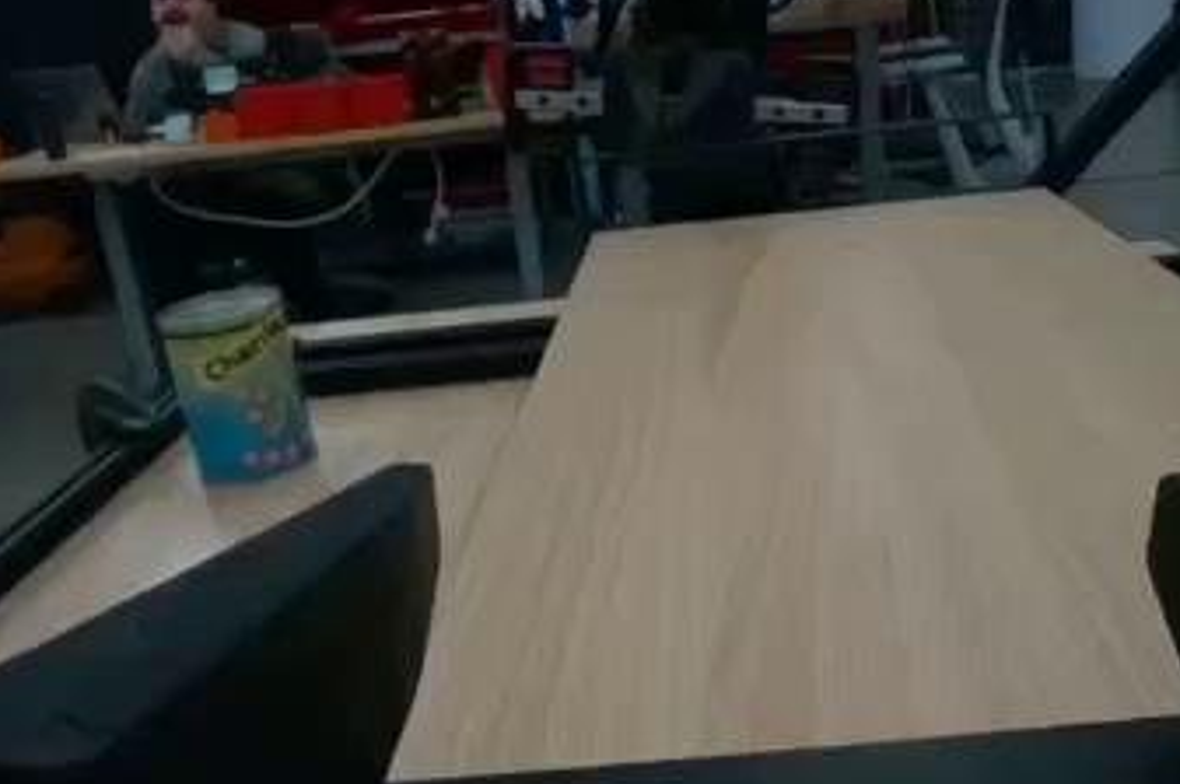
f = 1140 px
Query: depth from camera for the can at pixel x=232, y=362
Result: 632 mm
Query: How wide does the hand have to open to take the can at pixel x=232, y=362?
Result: 64 mm
